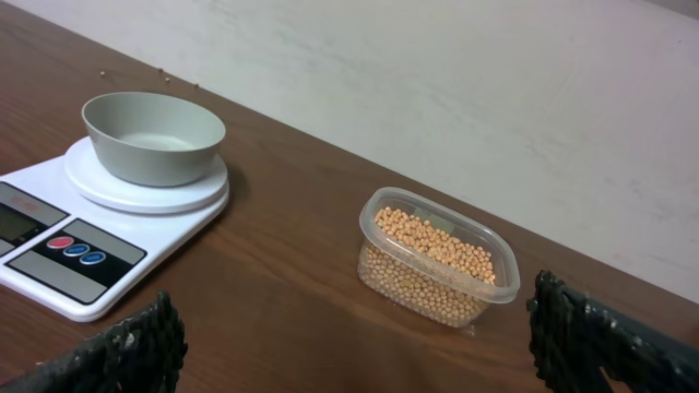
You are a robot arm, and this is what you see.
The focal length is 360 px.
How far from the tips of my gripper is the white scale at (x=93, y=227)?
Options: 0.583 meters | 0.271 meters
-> 0.271 meters
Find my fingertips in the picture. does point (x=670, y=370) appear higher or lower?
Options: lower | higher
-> lower
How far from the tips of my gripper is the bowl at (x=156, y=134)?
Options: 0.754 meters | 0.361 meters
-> 0.361 meters
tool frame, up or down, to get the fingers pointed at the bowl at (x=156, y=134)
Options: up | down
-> down
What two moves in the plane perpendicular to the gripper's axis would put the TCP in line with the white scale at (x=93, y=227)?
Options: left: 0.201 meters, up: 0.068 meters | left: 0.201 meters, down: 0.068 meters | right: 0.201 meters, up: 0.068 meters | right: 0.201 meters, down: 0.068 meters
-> left: 0.201 meters, down: 0.068 meters
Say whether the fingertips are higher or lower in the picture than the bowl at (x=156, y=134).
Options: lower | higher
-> lower
